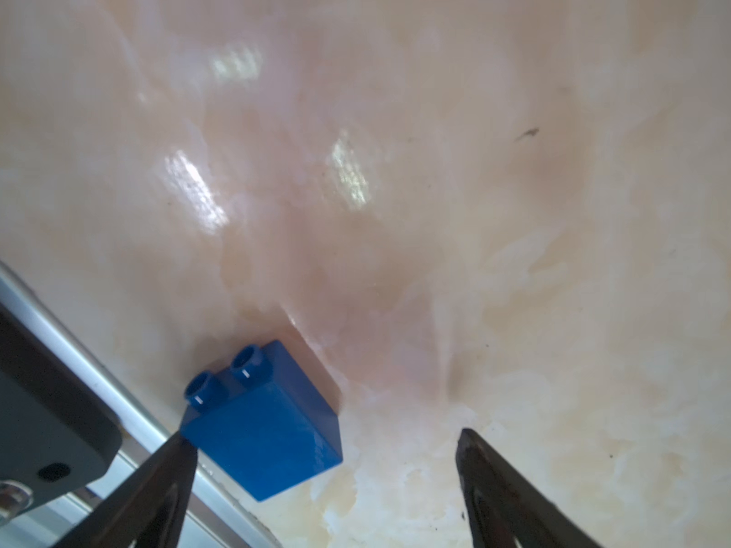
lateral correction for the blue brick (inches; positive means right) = -0.7
